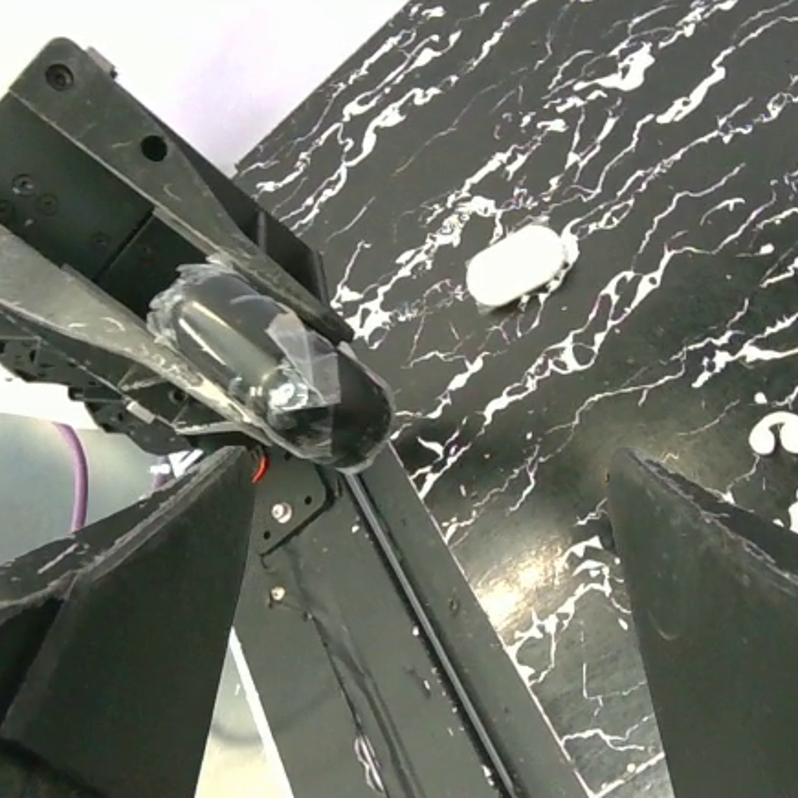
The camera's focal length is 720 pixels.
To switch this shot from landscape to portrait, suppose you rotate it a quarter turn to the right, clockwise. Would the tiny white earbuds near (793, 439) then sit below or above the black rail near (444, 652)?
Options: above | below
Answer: below
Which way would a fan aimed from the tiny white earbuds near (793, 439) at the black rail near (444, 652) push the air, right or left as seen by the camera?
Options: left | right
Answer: left
